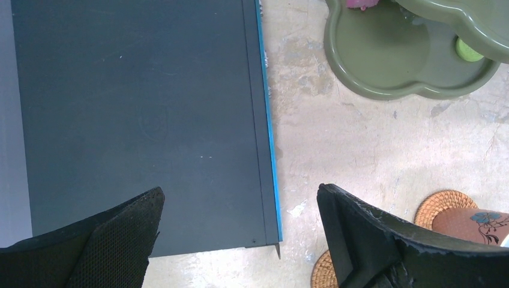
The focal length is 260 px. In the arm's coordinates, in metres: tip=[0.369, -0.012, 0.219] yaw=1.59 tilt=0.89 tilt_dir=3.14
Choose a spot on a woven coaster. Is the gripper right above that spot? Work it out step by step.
Woven coaster: at (448, 199)
Where the gripper would land: (246, 175)
Error right in the image ≈ 0.281 m
Error up in the image ≈ -0.034 m
Image right, in the arm's axes = (cos(yaw), sin(yaw)) = (cos(1.59), sin(1.59)) = (-0.019, 1.000)
Image up, in the arm's axes = (-sin(yaw), cos(yaw)) = (-1.000, -0.019)
Move = error right × image right + error up × image up = 0.281 × (-0.019, 1.000) + (-0.034) × (-1.000, -0.019) = (0.029, 0.282) m
Target = tip + move = (0.369, -0.012) + (0.029, 0.282) = (0.398, 0.270) m
Distance to move = √(0.029² + 0.282²) = 0.283 m
Lined up (within 0.02 m)? 0.283 ≥ 0.02, so no
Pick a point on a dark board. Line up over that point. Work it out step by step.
Dark board: at (140, 70)
Where the gripper would land: (246, 175)
Error right in the image ≈ -0.127 m
Error up in the image ≈ 0.123 m
Image right, in the arm's axes = (cos(yaw), sin(yaw)) = (cos(1.59), sin(1.59)) = (-0.019, 1.000)
Image up, in the arm's axes = (-sin(yaw), cos(yaw)) = (-1.000, -0.019)
Move = error right × image right + error up × image up = -0.127 × (-0.019, 1.000) + 0.123 × (-1.000, -0.019) = (-0.121, -0.129) m
Target = tip + move = (0.369, -0.012) + (-0.121, -0.129) = (0.248, -0.141) m
Distance to move = √((-0.121)² + (-0.129)²) = 0.177 m
Lined up already (within 0.02 m)? 0.177 ≥ 0.02, so no
